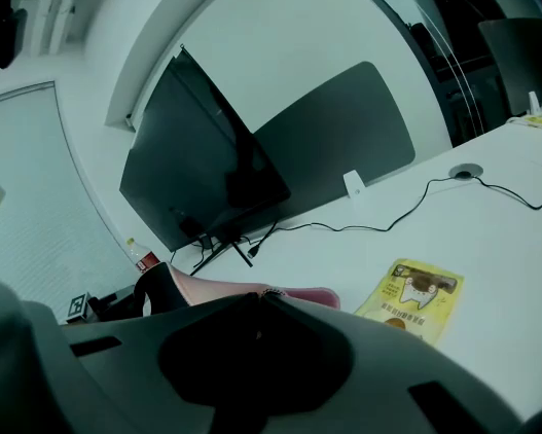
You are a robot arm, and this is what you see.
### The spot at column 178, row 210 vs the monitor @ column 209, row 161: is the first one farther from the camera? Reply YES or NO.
YES.

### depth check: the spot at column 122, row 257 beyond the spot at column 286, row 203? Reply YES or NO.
YES.

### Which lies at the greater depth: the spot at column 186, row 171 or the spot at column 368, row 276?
The spot at column 186, row 171.

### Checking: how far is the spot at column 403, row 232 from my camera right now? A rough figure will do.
7 in.

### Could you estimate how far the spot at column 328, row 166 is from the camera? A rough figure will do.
14 in.

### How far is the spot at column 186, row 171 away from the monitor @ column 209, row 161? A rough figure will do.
3 in.

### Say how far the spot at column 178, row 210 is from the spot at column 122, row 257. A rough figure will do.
20 in.

